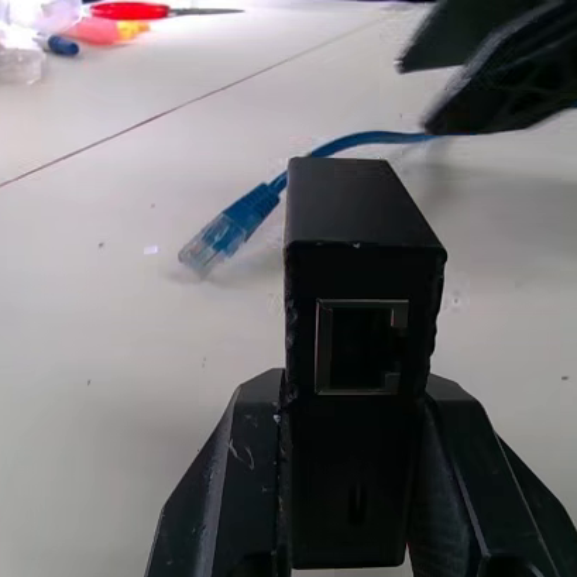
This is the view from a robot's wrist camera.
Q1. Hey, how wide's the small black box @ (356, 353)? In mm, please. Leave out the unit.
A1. 19

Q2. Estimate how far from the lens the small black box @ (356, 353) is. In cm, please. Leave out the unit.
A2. 7.5

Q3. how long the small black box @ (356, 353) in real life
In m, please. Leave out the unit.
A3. 0.069

